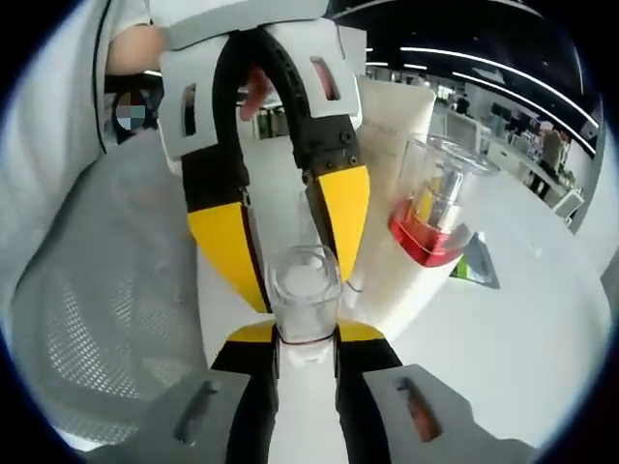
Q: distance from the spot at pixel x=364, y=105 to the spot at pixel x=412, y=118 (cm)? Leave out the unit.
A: 3.9
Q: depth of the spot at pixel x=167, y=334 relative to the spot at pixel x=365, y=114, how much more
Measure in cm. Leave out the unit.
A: 6.0
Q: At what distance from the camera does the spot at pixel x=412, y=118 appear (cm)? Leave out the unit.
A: 7.5
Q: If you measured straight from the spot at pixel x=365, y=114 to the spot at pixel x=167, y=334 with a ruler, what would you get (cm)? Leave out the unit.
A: 26.6
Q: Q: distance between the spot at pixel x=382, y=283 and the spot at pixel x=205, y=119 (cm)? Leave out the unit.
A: 11.6
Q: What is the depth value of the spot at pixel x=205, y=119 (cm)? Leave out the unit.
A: 6.2
